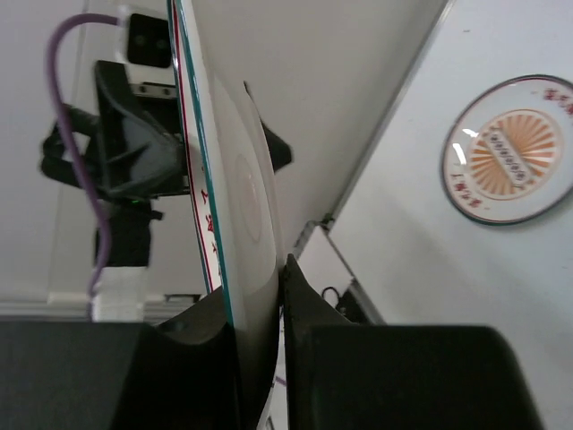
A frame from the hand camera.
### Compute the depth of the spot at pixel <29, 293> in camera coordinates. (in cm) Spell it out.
seventy-three centimetres

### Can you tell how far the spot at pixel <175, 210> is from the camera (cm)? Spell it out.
seventy-four centimetres

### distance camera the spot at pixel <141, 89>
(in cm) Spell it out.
twenty-nine centimetres

